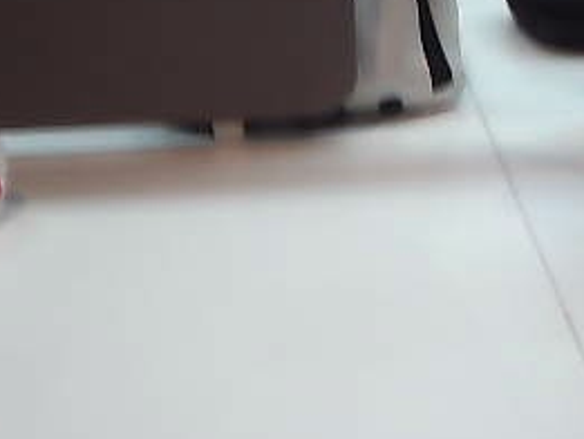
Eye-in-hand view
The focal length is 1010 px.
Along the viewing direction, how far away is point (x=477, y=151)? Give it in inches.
29.4 in

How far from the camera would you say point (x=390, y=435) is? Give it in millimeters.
428 mm

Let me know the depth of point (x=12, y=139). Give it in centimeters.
84.5 cm

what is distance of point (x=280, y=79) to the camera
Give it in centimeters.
77.2 cm

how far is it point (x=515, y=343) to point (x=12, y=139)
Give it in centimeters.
50.7 cm

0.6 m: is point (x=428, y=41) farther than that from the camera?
Yes

